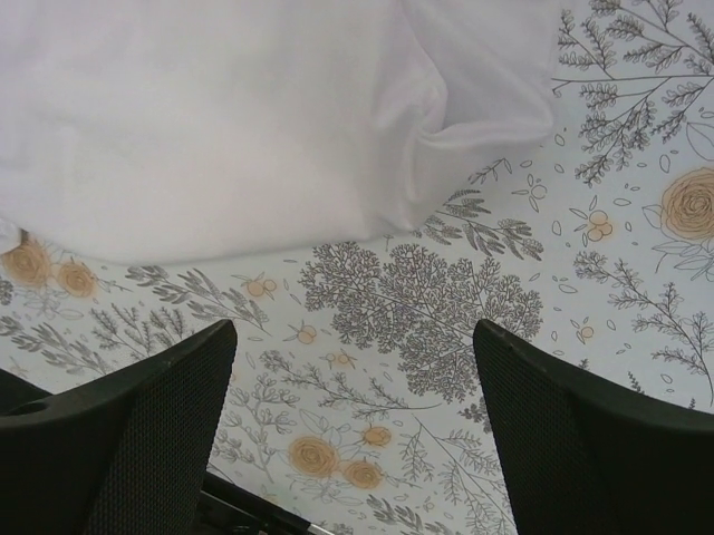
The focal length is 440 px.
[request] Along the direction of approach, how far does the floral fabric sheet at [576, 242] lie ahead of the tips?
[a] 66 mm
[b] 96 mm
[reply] b
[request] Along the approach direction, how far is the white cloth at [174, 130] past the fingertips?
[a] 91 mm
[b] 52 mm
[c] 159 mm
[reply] c
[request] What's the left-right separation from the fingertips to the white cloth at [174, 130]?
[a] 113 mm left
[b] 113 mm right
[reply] a
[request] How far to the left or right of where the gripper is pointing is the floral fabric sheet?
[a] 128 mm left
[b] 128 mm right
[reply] b
